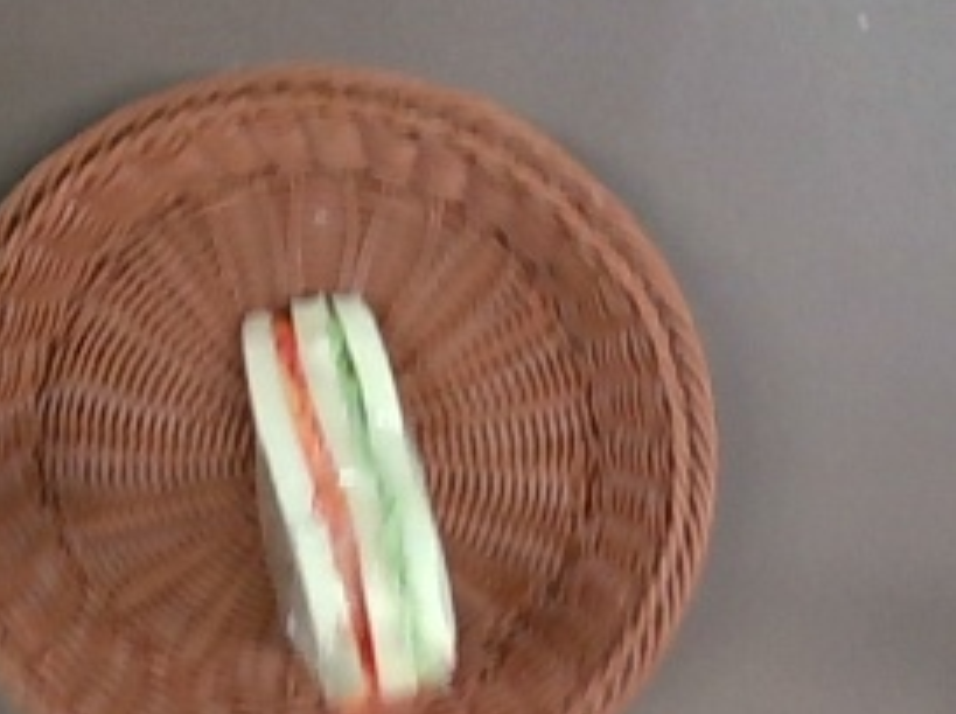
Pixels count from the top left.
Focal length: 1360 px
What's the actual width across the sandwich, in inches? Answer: 2.3in
